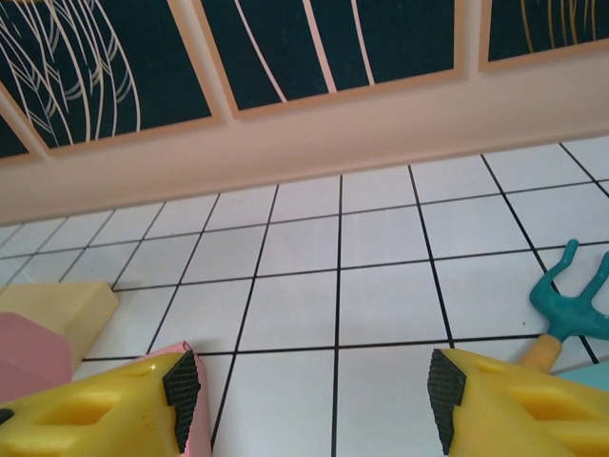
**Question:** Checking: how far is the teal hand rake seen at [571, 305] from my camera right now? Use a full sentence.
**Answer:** The teal hand rake seen at [571, 305] lies at roughly 31.3 centimeters from the camera.

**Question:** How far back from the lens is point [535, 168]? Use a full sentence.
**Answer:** Seen from the camera, point [535, 168] lies at a depth of 47.5 centimeters.

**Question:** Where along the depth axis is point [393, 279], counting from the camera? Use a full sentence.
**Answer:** The distance between the lens and point [393, 279] is 39.0 centimeters.

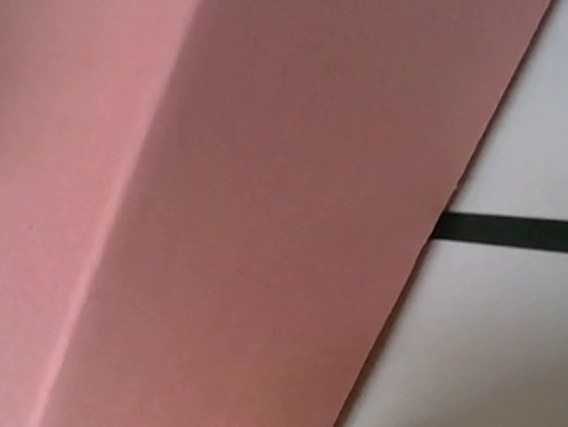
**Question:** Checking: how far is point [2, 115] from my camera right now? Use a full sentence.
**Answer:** Point [2, 115] lies at roughly 9.2 centimeters from the camera.

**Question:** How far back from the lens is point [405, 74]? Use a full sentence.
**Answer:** Seen from the camera, point [405, 74] lies at a depth of 7.7 centimeters.

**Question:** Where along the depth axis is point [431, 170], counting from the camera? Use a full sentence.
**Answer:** The distance between the lens and point [431, 170] is 8.5 centimeters.

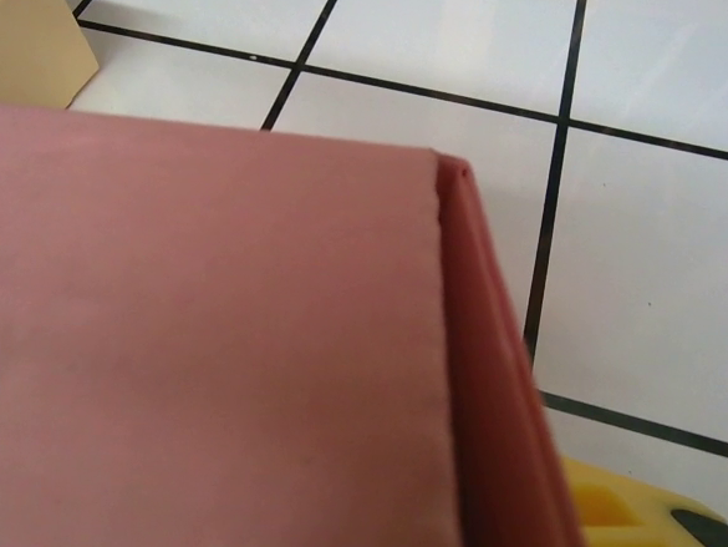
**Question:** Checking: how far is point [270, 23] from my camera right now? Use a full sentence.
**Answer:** Point [270, 23] lies at roughly 20.0 centimeters from the camera.

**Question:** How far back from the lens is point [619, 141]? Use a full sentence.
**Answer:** Seen from the camera, point [619, 141] lies at a depth of 16.8 centimeters.

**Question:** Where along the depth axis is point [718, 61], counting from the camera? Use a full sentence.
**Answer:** The distance between the lens and point [718, 61] is 18.6 centimeters.

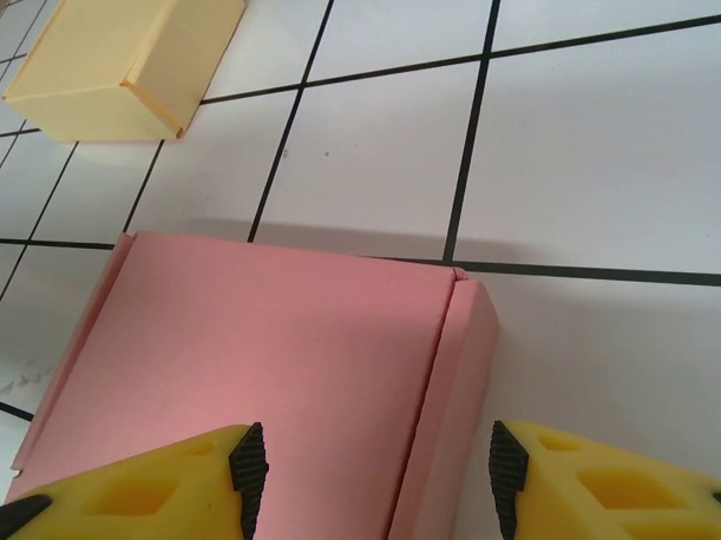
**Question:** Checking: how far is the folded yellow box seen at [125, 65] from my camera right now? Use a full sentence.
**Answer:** The folded yellow box seen at [125, 65] lies at roughly 25.9 centimeters from the camera.

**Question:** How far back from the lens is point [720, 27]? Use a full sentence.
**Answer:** Seen from the camera, point [720, 27] lies at a depth of 16.2 centimeters.

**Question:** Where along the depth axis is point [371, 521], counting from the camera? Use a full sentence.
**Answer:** The distance between the lens and point [371, 521] is 11.2 centimeters.

